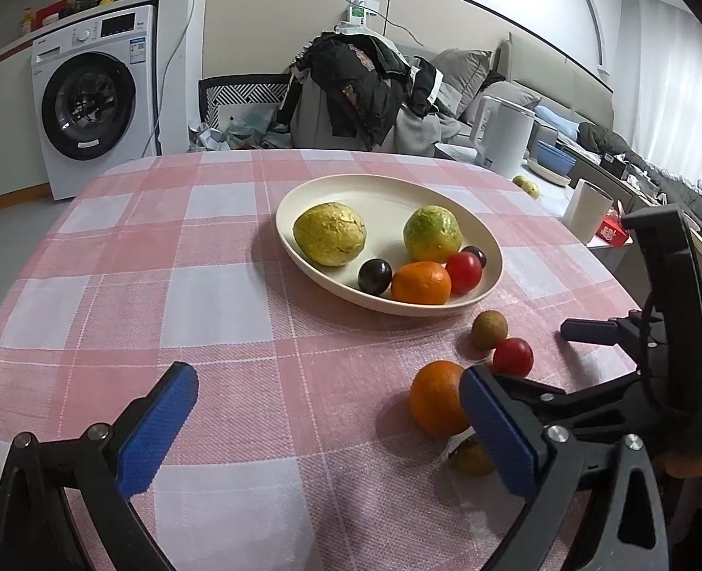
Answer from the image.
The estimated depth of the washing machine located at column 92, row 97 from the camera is 951 millimeters.
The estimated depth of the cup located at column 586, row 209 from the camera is 659 millimeters.
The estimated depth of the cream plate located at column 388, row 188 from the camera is 398 millimeters.
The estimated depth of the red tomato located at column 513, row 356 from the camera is 203 millimeters.
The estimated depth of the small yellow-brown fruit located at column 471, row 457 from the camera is 154 millimeters.
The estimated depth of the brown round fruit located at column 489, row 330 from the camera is 233 millimeters.
